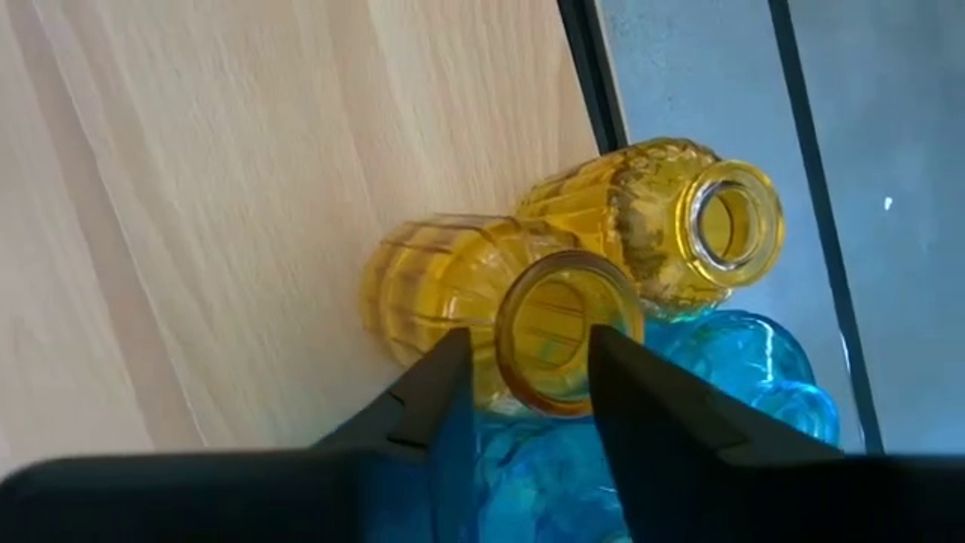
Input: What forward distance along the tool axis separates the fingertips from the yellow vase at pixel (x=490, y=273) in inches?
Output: 0.6 inches
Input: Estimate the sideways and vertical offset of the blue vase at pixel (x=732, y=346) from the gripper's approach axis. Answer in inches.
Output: 2.7 inches to the right, 0.8 inches down
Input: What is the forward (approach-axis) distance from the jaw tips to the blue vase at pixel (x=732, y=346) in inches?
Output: 1.6 inches
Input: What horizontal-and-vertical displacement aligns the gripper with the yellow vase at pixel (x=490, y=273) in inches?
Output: 0.3 inches to the left, 0.6 inches up
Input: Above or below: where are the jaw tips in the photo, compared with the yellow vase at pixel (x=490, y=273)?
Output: below
